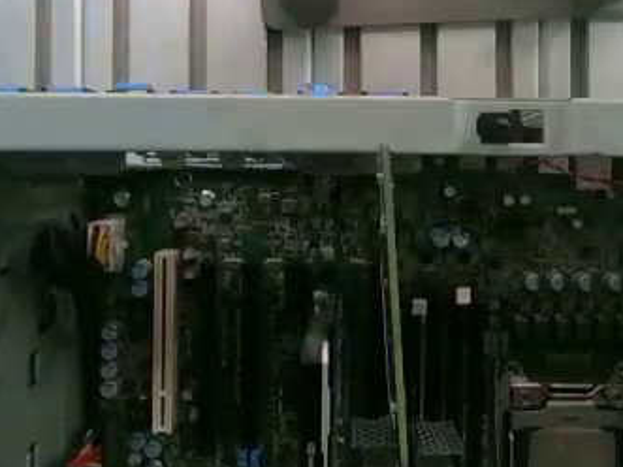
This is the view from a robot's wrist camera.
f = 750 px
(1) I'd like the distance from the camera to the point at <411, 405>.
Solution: approx. 369 millimeters
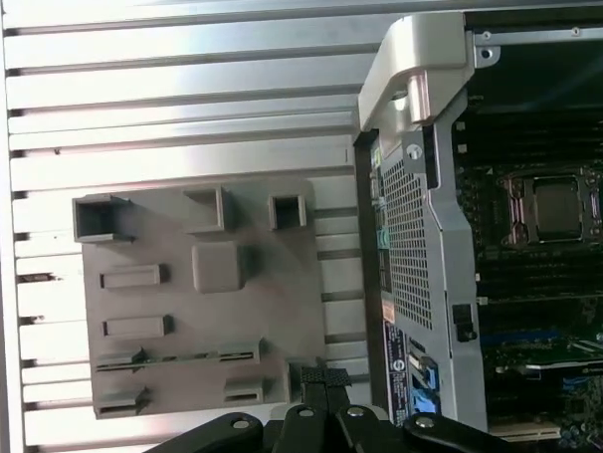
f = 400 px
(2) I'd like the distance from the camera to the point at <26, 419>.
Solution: approx. 357 millimeters
